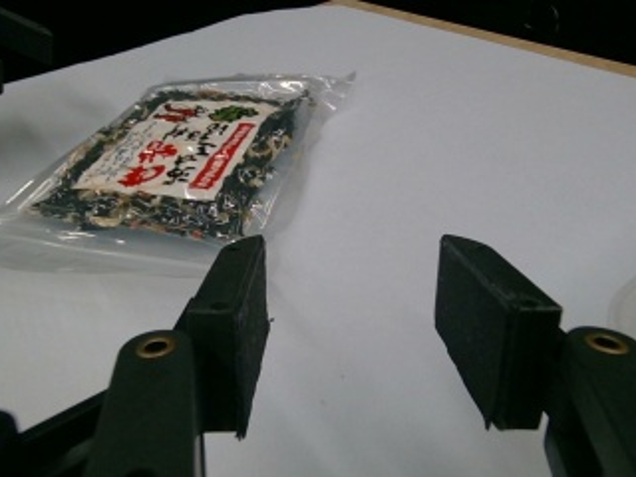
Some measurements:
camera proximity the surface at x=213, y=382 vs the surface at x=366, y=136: The surface at x=213, y=382.
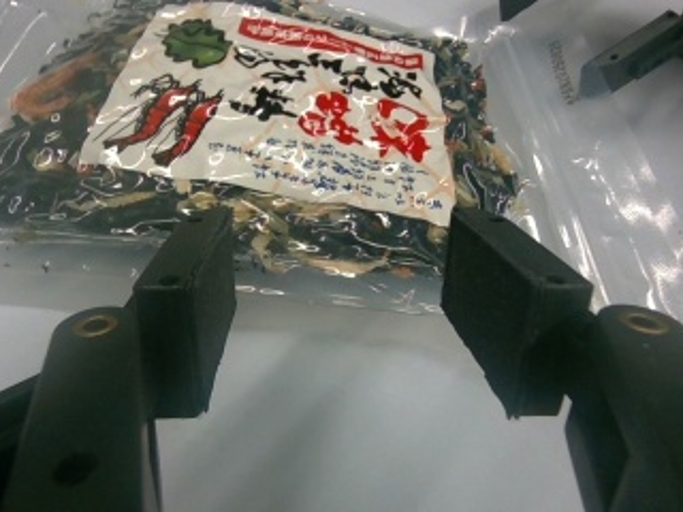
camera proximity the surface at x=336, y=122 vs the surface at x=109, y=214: The surface at x=109, y=214.
